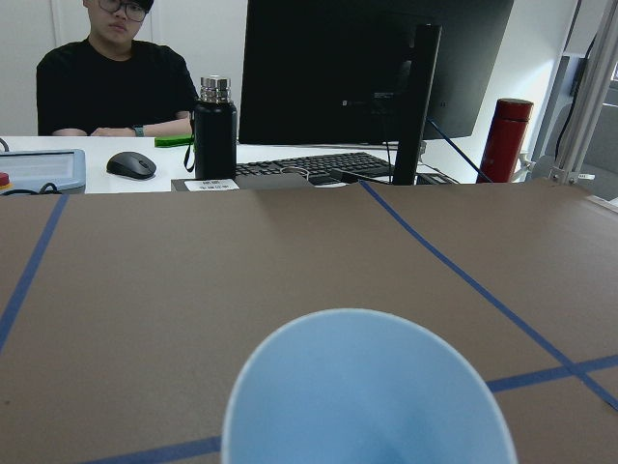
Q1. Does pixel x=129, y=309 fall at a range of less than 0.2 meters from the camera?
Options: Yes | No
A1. No

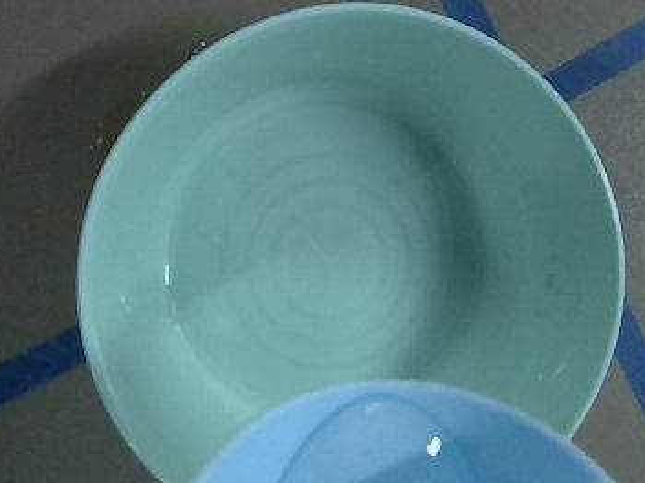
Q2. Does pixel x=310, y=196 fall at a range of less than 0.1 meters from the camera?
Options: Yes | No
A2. No

